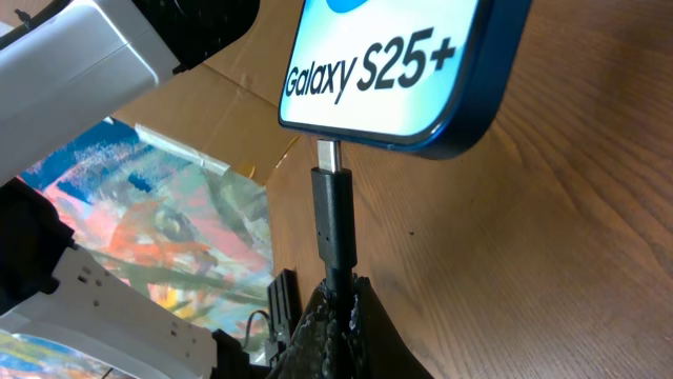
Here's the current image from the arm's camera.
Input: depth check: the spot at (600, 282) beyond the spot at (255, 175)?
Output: No.
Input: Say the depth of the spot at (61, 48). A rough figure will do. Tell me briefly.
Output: Estimated at 7 inches.
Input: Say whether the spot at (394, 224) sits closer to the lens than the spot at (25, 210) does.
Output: No.
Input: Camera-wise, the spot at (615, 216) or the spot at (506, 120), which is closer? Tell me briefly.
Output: Looks like the spot at (615, 216).
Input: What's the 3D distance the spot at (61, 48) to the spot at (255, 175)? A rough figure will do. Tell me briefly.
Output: approx 29 inches
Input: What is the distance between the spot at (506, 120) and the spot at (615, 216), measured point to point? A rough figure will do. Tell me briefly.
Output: Close to 6 inches.
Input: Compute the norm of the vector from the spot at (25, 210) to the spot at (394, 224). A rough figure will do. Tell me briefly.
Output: Around 15 inches, point to point.
